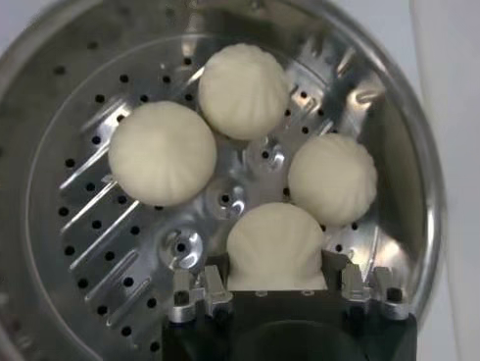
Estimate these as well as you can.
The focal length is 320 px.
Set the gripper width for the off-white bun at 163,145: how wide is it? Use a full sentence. For the off-white bun at 163,145, the width is 2.9 inches.
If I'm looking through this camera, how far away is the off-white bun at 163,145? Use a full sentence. Measured from the camera, the off-white bun at 163,145 is 8.3 inches away.
